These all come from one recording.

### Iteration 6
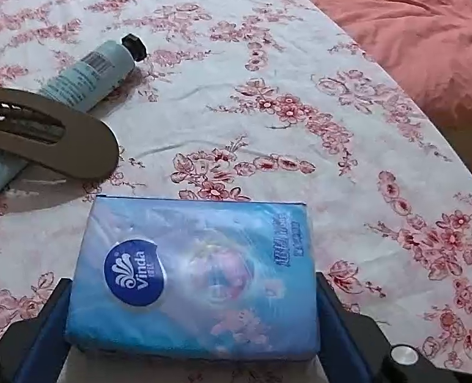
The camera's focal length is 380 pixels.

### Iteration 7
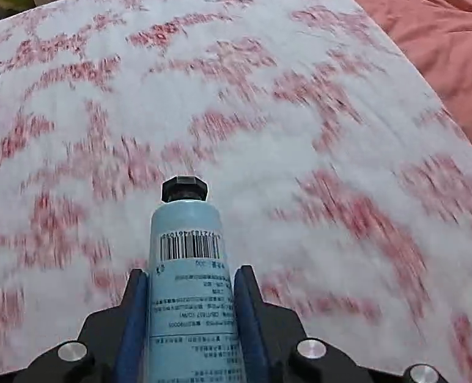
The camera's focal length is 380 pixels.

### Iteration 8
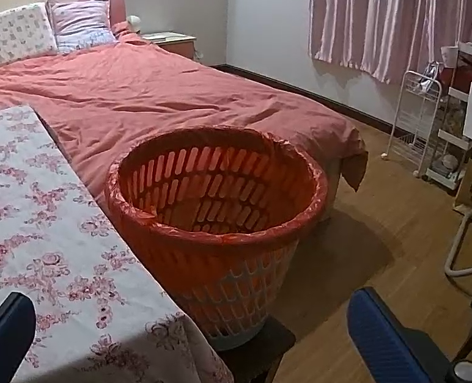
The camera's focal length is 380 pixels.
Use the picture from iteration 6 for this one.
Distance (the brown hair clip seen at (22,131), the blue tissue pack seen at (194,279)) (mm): 103
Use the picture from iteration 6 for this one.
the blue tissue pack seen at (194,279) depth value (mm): 104
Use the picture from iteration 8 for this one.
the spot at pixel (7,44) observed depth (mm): 1811
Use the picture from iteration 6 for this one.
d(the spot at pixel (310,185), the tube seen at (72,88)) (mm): 117
